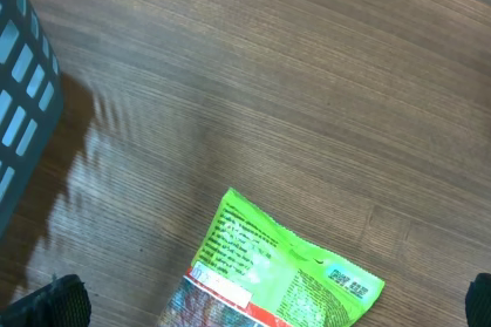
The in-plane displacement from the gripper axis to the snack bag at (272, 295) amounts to 4 millimeters to the left and 132 millimeters down.
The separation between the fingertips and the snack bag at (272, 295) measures 185 millimeters.
